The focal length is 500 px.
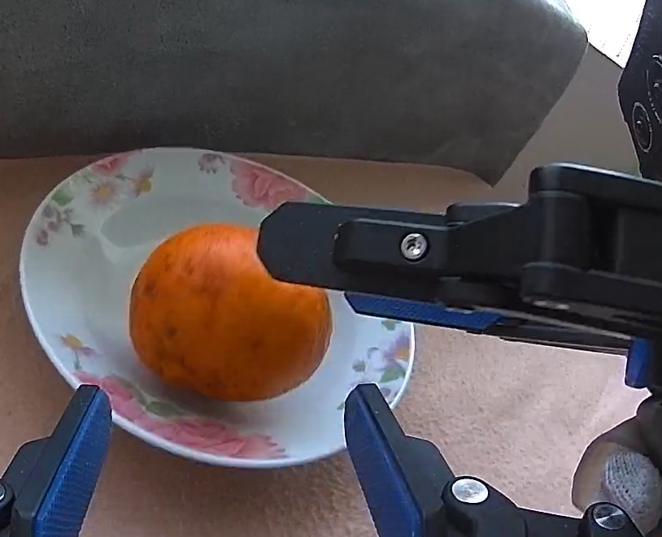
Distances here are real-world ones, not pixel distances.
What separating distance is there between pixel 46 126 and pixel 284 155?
161 mm

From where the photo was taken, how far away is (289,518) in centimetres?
17.5

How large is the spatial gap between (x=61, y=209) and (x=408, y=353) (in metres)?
0.169

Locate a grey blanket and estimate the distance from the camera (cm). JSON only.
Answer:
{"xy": [76, 10], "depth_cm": 17.4}

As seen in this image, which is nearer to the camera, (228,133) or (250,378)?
(250,378)

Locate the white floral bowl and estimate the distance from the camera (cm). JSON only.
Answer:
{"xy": [76, 295], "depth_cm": 18.5}

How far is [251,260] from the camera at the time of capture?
0.511 ft

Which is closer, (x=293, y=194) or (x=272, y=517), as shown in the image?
(x=272, y=517)

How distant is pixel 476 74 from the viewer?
352mm

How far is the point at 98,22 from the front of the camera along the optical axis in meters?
0.184

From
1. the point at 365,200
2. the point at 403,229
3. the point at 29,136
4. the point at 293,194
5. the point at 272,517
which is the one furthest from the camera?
the point at 365,200

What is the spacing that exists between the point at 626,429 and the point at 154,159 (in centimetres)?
24.2

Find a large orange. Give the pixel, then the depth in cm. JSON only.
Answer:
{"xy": [228, 313], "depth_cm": 15.0}

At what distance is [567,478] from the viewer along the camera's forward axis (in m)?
0.247

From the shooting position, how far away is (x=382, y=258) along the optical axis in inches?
3.78

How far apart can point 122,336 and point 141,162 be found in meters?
0.100

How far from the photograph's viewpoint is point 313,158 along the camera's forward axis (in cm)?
34.4

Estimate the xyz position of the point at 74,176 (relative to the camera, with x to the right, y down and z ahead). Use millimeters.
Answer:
(-120, -44, 211)

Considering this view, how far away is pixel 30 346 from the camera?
174 mm

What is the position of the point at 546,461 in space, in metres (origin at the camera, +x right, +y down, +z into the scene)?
(0.126, 0.106, 0.249)
